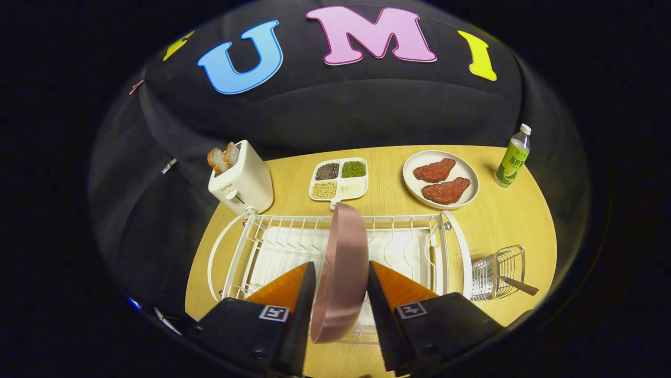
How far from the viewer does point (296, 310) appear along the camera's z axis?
7.1 centimetres

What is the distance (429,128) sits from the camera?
19.58 inches

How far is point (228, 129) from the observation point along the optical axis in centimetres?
51.0

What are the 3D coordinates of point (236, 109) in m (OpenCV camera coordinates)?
(-0.358, -0.340, 0.445)

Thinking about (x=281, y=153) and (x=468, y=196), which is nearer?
(x=468, y=196)

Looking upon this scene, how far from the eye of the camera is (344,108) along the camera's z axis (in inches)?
18.41

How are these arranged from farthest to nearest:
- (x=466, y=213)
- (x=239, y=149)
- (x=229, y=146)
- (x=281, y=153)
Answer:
(x=281, y=153), (x=239, y=149), (x=229, y=146), (x=466, y=213)

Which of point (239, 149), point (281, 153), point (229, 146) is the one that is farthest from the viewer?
point (281, 153)

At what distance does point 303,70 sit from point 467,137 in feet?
2.086

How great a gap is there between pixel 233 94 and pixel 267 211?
463 millimetres

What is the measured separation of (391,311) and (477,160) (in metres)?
0.558

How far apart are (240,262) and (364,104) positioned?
612 millimetres

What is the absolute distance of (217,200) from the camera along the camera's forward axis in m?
0.755

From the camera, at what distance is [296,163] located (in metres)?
0.569

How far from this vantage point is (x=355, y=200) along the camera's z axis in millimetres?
409

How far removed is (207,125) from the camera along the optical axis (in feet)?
1.558

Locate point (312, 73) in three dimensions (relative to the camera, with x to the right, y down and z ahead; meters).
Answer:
(-0.078, -0.401, 0.366)

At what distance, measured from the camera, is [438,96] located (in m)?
0.393

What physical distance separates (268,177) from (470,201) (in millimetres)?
557

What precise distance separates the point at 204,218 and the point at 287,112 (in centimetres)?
75.3

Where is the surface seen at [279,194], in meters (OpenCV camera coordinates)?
(-0.178, -0.004, 0.485)

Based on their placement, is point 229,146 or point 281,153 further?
point 281,153

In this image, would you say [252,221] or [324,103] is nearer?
[252,221]
